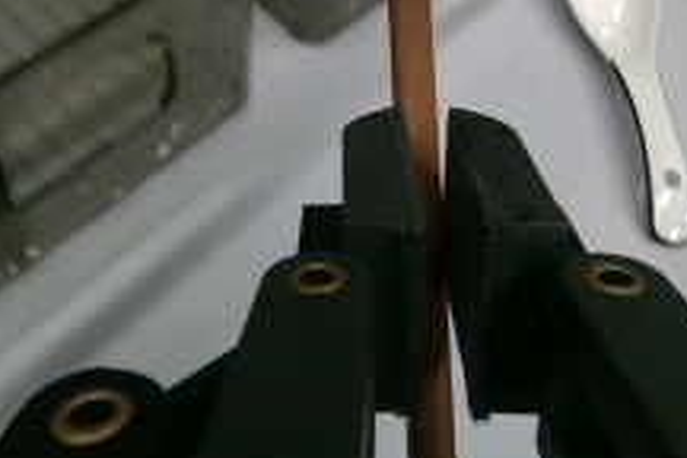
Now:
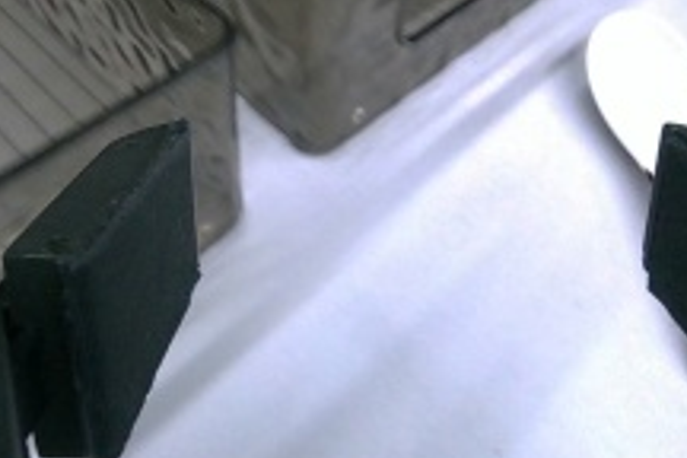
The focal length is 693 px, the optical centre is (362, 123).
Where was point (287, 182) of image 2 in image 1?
[288, 68]
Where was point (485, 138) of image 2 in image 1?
[466, 32]
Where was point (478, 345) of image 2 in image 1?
hidden
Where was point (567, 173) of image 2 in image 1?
[539, 64]
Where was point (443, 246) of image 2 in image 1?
hidden
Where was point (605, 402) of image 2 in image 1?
hidden
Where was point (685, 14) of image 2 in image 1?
out of view
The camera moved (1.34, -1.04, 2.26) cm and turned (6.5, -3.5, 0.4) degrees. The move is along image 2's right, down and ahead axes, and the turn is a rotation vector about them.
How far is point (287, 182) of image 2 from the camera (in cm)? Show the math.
Match in image 1: (288, 68)
Lens distortion: small
With the camera's turn undone = (288, 68) rotated by (-6.5, 3.5, -0.4) degrees = (331, 147)
Disparity in x = 331 − 287 = 44 px
Pixels from centre = 331 − 362 = -31 px
Depth = (focal length × move right − pixels from centre × move ahead) ÷ disparity = (693 × 1.34 − (-31) × 2.26) ÷ 44 = (928.62 − (-70.06)) ÷ 44 = 998.68 ÷ 44 = 22.7 cm
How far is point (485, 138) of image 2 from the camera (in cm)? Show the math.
Match in image 1: (466, 32)
Lens distortion: small
With the camera's turn undone = (466, 32) rotated by (-6.5, 3.5, -0.4) degrees = (508, 110)
Disparity in y = 110 − 138 = -28 px
Pixels from centre = 110 − 123 = -13 px
Depth = (focal length × move down − pixels from centre × move ahead) ÷ disparity = (693 × (-1.04) − (-13) × 2.26) ÷ (-28) = (-720.72 − (-29.38)) ÷ (-28) = -691.34 ÷ (-28) = 24.7 cm
